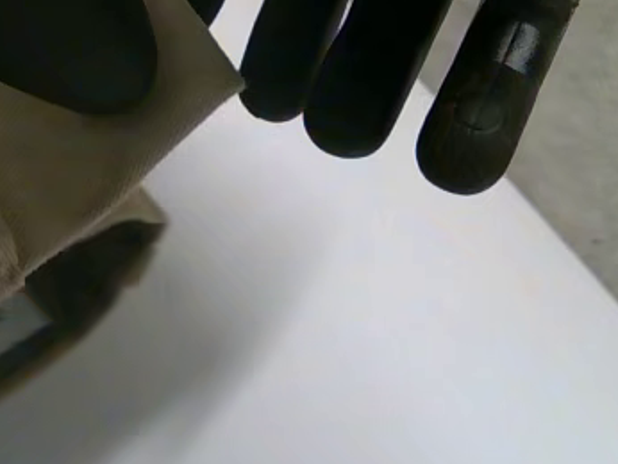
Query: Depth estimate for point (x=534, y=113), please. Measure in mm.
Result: Around 536mm
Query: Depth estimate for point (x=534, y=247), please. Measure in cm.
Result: Around 50.6cm
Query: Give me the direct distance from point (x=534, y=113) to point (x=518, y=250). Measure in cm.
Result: Around 11.7cm
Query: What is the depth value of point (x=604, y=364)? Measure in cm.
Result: Around 46.2cm
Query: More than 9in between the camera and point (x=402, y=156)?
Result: Yes
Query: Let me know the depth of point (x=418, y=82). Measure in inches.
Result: Around 21.4in
